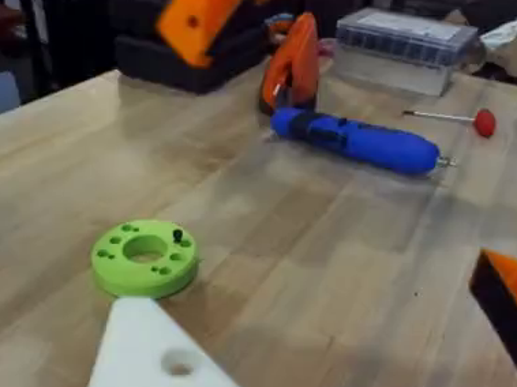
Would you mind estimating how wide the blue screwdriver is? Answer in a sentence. To fit around the blue screwdriver, the fingers should spread 0.044 m.
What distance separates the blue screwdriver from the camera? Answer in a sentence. From where the picture was taken, the blue screwdriver is about 0.562 m away.
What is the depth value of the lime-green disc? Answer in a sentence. Measured from the camera, the lime-green disc is 0.442 m away.
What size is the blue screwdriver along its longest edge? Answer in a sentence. The length of the blue screwdriver is about 0.206 m.
